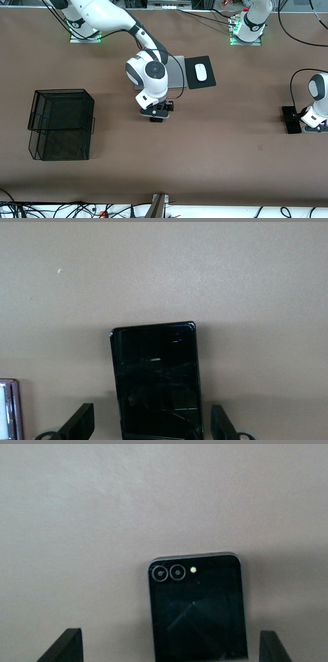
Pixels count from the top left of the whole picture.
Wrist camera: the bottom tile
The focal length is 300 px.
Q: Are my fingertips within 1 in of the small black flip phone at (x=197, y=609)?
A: No.
